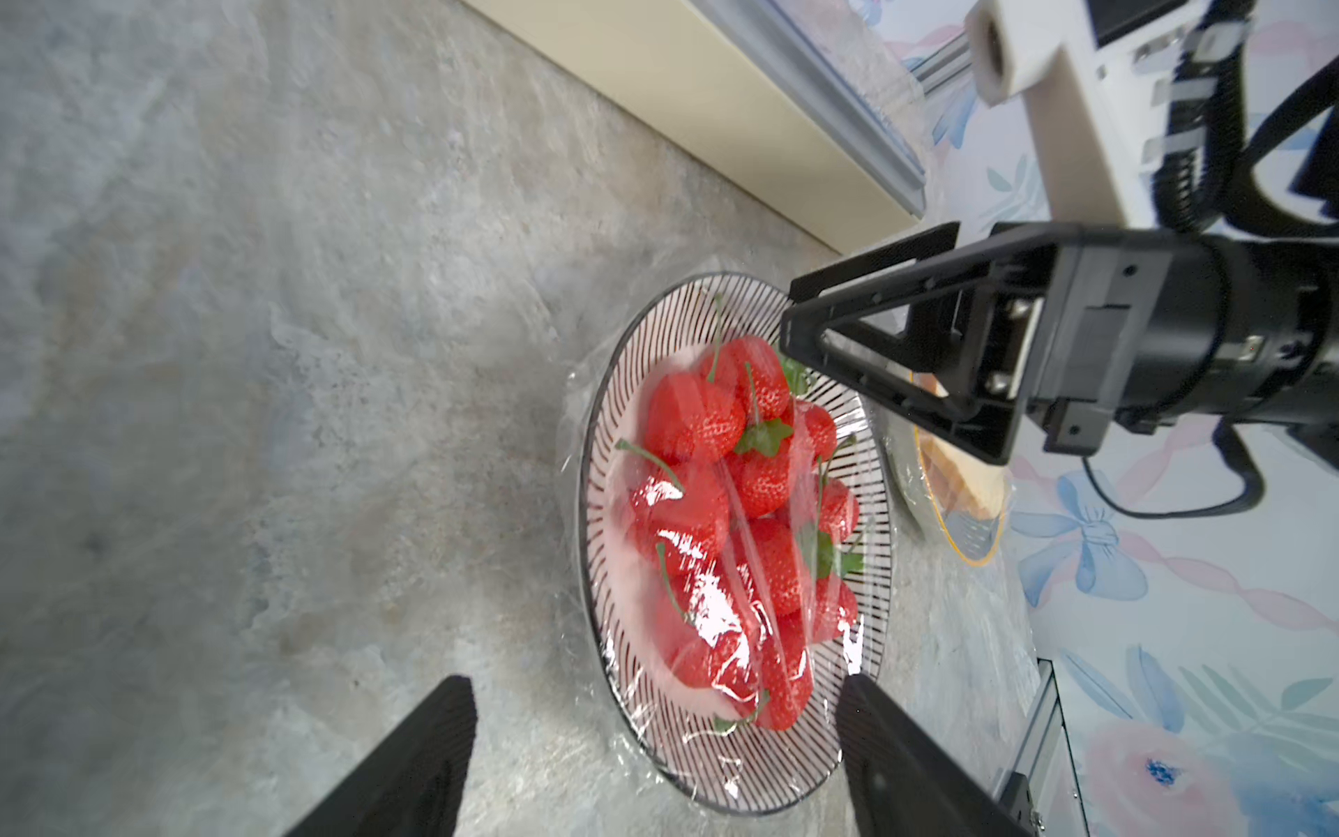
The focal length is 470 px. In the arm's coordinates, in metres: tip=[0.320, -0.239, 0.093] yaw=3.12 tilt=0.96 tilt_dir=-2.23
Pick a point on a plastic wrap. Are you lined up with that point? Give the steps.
Plastic wrap: at (725, 579)
Where the gripper would land if it went straight down: (504, 640)
Error right in the image: about 0.067 m
Error up in the image: about 0.016 m
Image right, in the arm's axes = (cos(yaw), sin(yaw)) = (cos(3.12), sin(3.12)) = (-1.000, 0.022)
Image up, in the arm's axes = (-sin(yaw), cos(yaw)) = (-0.022, -1.000)
Move = error right * image right + error up * image up = 0.067 * (-1.000, 0.022) + 0.016 * (-0.022, -1.000) = (-0.067, -0.015) m
New position = tip + move = (0.320, -0.239) + (-0.067, -0.015) = (0.253, -0.254) m
Distance to move = sqrt((-0.067)^2 + (-0.015)^2) = 0.069 m
Lined up (within 0.02 m)? 0.069 >= 0.02, so no
